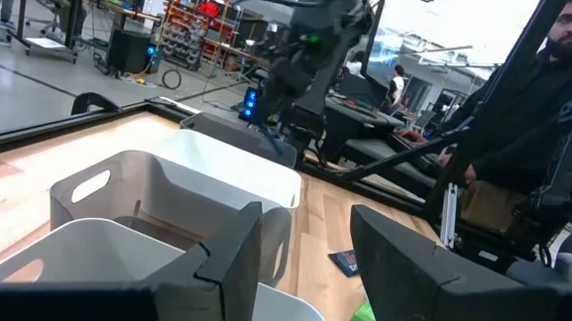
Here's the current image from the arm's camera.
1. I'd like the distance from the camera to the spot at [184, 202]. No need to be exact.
367 mm
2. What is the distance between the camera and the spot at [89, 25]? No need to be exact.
3421 mm
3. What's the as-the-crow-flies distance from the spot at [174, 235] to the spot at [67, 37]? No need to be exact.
3851 mm
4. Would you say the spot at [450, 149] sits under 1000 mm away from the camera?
Yep
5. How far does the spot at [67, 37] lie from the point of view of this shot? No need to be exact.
3263 mm
